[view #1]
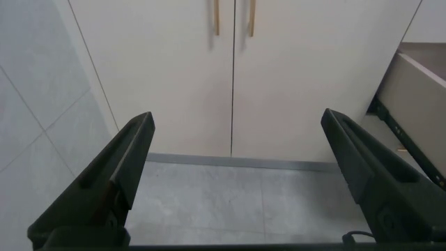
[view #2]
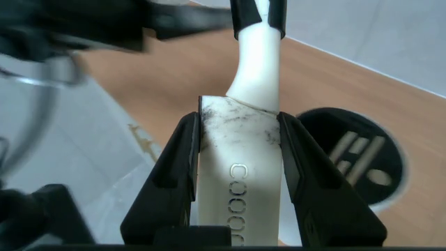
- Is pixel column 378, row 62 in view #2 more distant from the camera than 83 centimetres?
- no
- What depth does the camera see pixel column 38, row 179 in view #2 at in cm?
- around 100.5 centimetres
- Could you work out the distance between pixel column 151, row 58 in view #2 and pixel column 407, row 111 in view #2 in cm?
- around 74.9 centimetres
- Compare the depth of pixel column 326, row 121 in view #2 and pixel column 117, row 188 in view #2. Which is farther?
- pixel column 117, row 188 in view #2
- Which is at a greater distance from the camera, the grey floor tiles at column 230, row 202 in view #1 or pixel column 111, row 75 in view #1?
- the grey floor tiles at column 230, row 202 in view #1
